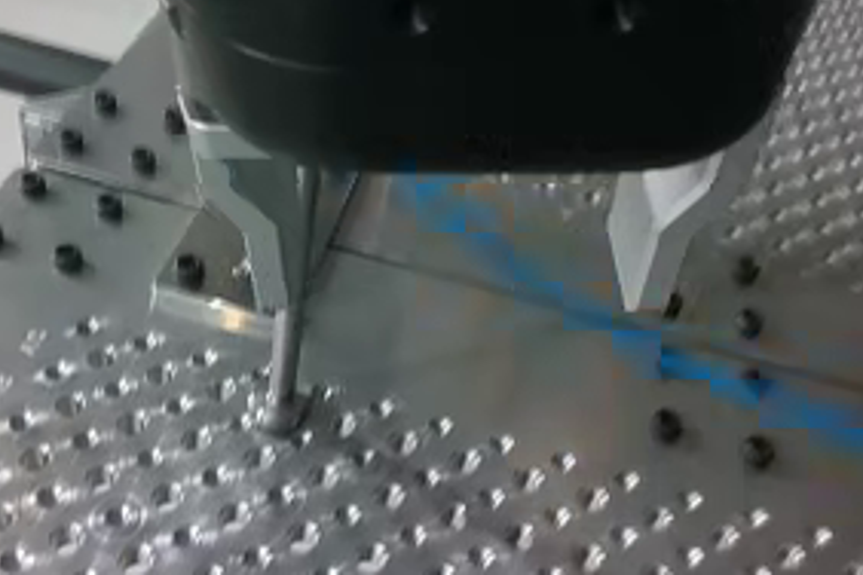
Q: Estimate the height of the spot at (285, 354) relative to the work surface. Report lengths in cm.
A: about 3.1 centimetres
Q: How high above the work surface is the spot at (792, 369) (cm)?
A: about 0.0 centimetres
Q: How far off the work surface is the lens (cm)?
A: about 24.1 centimetres
